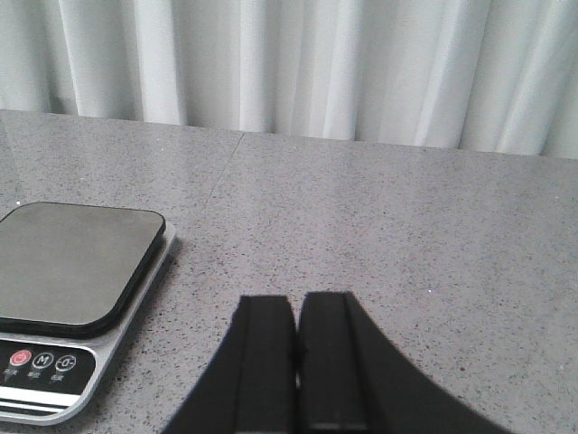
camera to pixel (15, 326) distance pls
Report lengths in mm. 292 mm
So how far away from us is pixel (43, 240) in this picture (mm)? 360 mm
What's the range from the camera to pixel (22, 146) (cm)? 59.8 cm
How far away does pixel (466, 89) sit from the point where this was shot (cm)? 64.6 cm
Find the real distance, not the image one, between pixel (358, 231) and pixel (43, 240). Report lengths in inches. 11.4 in
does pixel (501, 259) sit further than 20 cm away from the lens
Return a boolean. true
